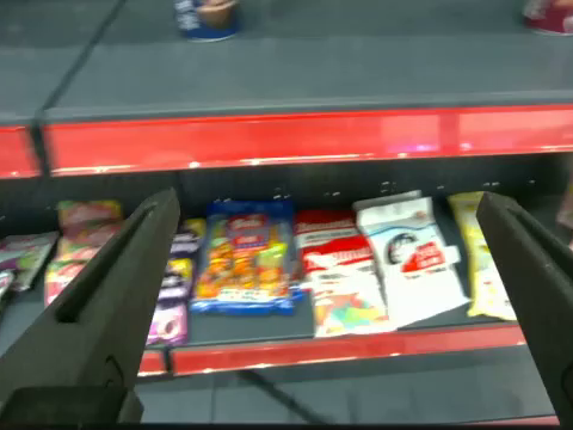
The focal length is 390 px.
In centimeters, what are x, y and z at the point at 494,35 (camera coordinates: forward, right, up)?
(41.5, 22.5, 19.4)

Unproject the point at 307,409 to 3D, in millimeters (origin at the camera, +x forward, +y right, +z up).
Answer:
(913, 50, -458)

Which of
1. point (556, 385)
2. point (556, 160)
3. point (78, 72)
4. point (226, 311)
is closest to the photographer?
point (556, 385)

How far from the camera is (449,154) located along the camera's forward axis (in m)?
0.33

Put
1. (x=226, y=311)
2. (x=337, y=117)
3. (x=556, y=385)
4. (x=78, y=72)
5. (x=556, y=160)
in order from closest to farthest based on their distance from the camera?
(x=556, y=385), (x=337, y=117), (x=78, y=72), (x=226, y=311), (x=556, y=160)

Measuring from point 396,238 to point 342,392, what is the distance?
1.536ft

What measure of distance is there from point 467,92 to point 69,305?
1.120 feet

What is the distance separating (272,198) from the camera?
796 millimetres

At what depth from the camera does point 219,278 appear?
25.86 inches

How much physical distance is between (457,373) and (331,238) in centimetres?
55.7

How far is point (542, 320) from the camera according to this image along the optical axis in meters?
0.09

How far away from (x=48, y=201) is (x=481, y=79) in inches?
30.55

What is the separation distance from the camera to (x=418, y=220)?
0.71m

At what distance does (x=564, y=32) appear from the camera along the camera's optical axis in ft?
1.35

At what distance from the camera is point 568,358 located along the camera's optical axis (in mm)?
82

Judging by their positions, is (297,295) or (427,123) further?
(297,295)

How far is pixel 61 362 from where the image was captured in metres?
0.07

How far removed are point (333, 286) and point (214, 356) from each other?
0.716 ft

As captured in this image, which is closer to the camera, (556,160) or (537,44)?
(537,44)

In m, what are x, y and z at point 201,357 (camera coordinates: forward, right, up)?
(0.609, -0.131, -0.222)

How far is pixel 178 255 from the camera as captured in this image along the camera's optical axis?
0.71 metres
